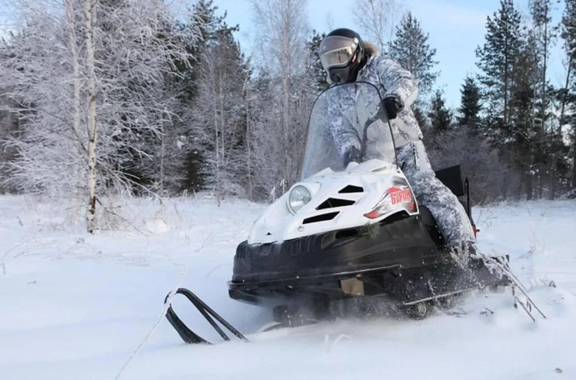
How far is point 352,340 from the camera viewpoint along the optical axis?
6.84 ft

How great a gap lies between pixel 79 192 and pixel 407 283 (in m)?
6.82

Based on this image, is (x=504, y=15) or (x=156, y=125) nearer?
(x=156, y=125)

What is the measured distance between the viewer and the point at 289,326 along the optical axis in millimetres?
2469

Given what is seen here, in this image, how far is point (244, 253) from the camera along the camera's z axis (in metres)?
2.40

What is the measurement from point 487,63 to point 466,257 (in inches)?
1083

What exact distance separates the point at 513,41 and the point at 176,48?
23.6 meters

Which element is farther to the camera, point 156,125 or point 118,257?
point 156,125

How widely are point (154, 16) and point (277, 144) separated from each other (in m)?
10.1

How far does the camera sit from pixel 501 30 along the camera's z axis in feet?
86.6

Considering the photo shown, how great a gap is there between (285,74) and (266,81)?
8.93 feet

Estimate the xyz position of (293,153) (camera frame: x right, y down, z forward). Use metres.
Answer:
(0.22, -1.35, 17.17)

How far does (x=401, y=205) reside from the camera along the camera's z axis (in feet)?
7.82

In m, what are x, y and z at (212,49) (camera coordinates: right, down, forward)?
(-3.64, -6.80, 22.69)

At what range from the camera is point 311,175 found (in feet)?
9.66

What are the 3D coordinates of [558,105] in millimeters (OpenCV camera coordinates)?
(13644, -4265, 23578)

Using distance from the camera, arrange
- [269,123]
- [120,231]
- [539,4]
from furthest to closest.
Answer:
[539,4]
[269,123]
[120,231]

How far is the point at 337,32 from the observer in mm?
2867

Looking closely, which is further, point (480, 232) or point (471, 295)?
point (480, 232)

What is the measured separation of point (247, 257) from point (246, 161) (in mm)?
21385

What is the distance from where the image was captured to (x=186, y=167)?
25891 mm

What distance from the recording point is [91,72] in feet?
24.6

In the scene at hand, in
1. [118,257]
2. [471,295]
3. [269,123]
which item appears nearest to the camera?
[471,295]
